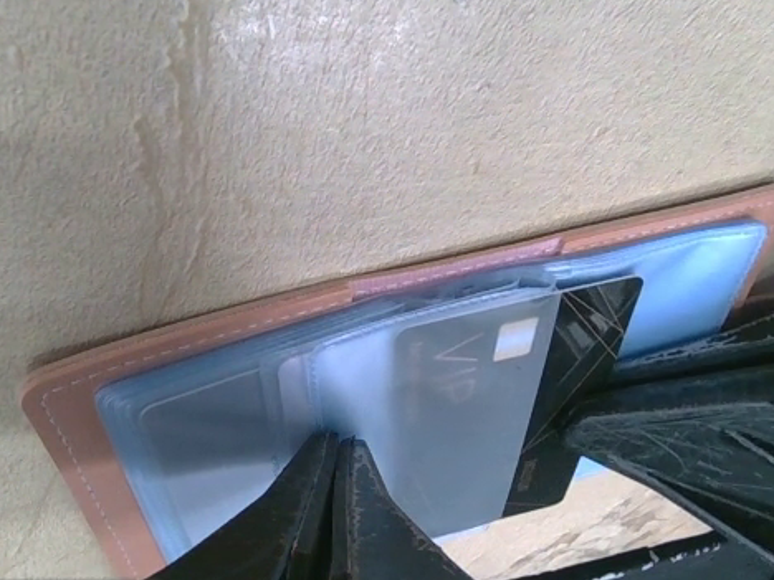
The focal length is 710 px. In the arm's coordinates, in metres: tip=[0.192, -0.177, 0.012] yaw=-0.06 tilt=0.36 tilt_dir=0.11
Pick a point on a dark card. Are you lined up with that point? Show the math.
Dark card: at (589, 318)
Going straight down, the gripper lands at: (321, 410)
Error right in the image ~ 0.058 m
Error up in the image ~ 0.018 m
Image right, in the arm's axes = (cos(yaw), sin(yaw)) = (cos(-0.06), sin(-0.06)) = (0.998, -0.060)
Image up, in the arm's axes = (-sin(yaw), cos(yaw)) = (0.060, 0.998)
Move = error right * image right + error up * image up = 0.058 * (0.998, -0.060) + 0.018 * (0.060, 0.998) = (0.059, 0.014) m
Target = tip + move = (0.192, -0.177) + (0.059, 0.014) = (0.251, -0.163) m
Length of the move = sqrt(0.059**2 + 0.014**2) = 0.061 m
Lined up (within 0.02 m)? 0.061 >= 0.02, so no
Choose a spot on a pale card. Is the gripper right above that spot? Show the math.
Pale card: at (440, 408)
Going straight down, the gripper lands at: (321, 410)
Error right in the image ~ 0.025 m
Error up in the image ~ 0.001 m
Image right, in the arm's axes = (cos(yaw), sin(yaw)) = (cos(-0.06), sin(-0.06)) = (0.998, -0.060)
Image up, in the arm's axes = (-sin(yaw), cos(yaw)) = (0.060, 0.998)
Move = error right * image right + error up * image up = 0.025 * (0.998, -0.060) + 0.001 * (0.060, 0.998) = (0.025, -0.001) m
Target = tip + move = (0.192, -0.177) + (0.025, -0.001) = (0.217, -0.178) m
Length of the move = sqrt(0.025**2 + (-0.001)**2) = 0.025 m
Lined up (within 0.02 m)? 0.025 >= 0.02, so no
